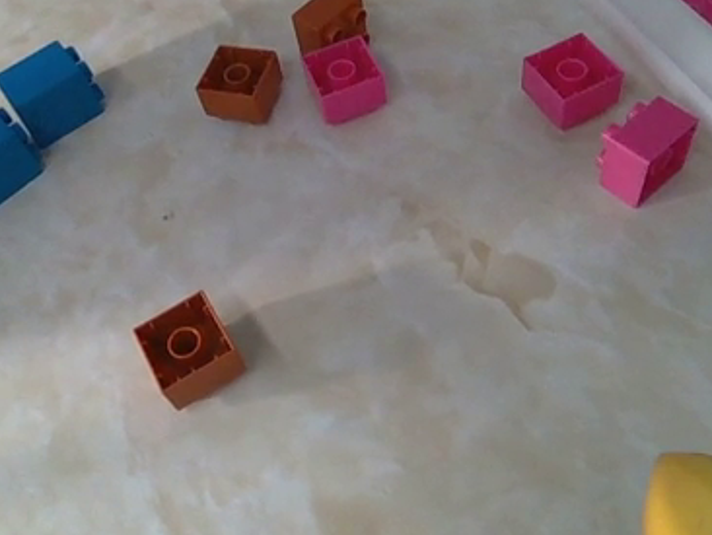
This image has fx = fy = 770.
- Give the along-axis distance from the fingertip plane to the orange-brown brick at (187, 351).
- 18.0 cm
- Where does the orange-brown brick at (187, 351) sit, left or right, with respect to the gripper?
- Left
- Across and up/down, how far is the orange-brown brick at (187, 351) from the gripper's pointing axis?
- Left 4.7 cm, down 11.2 cm
